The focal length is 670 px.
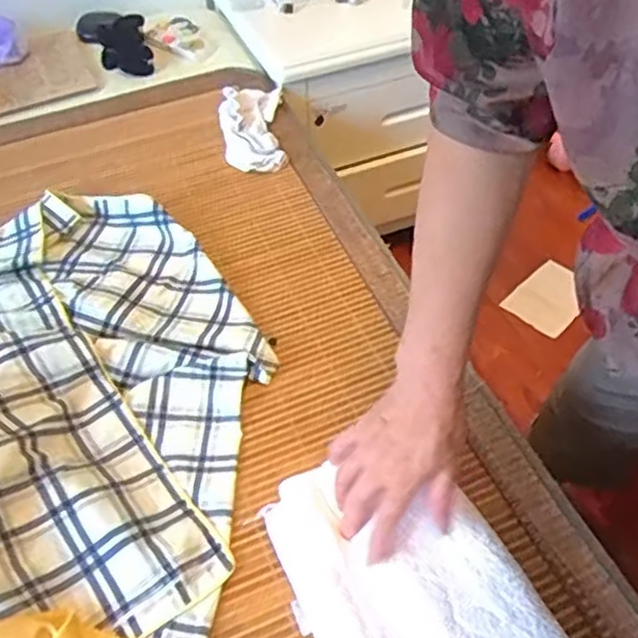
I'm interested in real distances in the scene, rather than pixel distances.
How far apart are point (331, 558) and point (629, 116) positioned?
1.380ft

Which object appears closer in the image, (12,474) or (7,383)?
(12,474)

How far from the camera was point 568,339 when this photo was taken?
130.7 cm

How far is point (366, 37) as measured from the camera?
1.14m

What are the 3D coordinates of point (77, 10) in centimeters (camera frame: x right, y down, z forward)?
(-45.4, -58.0, 125.6)

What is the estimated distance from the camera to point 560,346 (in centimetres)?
130.8

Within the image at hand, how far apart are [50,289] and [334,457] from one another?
0.41 m

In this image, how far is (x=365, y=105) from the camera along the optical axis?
1178 millimetres

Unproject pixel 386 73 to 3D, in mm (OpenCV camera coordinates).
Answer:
(118, -429, 1171)

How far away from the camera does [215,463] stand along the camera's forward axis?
656 millimetres

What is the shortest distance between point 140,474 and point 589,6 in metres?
0.55

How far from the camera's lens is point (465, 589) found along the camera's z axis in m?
0.52

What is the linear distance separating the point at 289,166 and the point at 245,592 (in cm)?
60.1

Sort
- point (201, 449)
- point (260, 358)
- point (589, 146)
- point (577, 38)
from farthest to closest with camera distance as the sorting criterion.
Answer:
1. point (260, 358)
2. point (201, 449)
3. point (589, 146)
4. point (577, 38)

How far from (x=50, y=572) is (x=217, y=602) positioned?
0.476ft

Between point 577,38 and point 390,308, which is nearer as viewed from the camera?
point 577,38

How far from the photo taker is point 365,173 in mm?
1255

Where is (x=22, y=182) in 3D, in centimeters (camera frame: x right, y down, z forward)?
(-44.3, -20.4, 100.1)

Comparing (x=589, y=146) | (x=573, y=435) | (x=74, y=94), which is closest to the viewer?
(x=589, y=146)

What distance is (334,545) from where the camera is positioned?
57.6 cm

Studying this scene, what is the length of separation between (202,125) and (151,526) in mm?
650

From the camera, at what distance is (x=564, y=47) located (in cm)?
28.4
